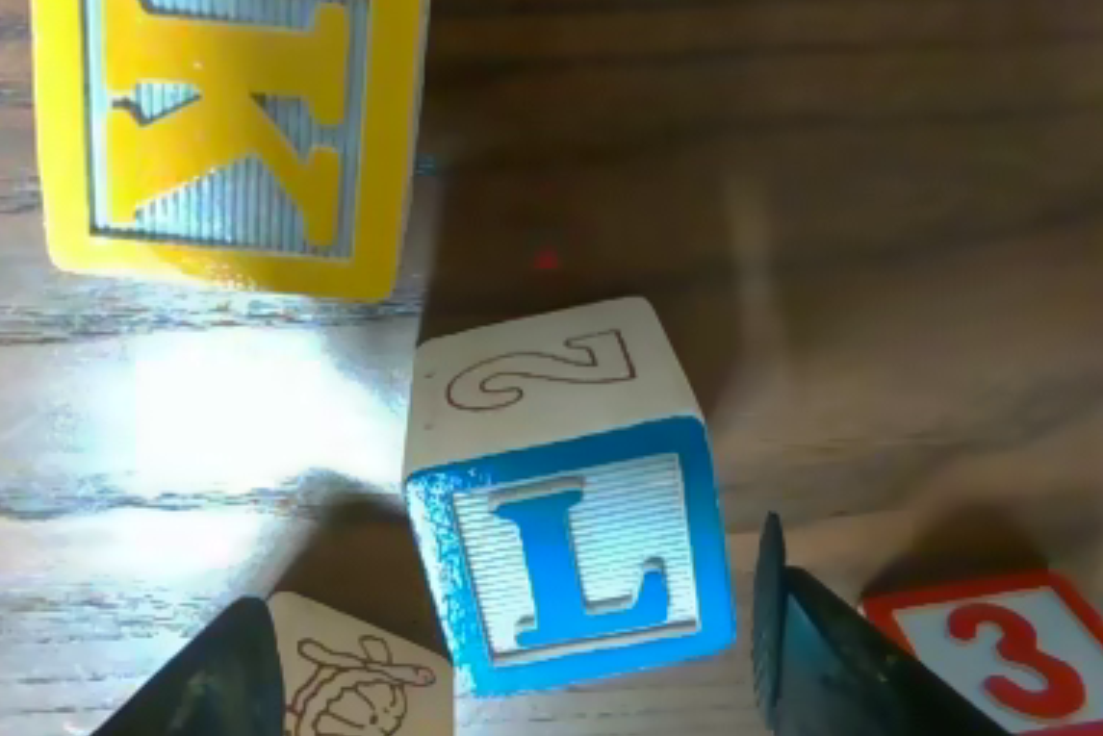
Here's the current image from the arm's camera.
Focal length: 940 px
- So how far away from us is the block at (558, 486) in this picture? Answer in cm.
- 9.1 centimeters.
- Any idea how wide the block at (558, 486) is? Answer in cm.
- 2.9 centimeters.
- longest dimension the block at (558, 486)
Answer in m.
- 0.041 meters.
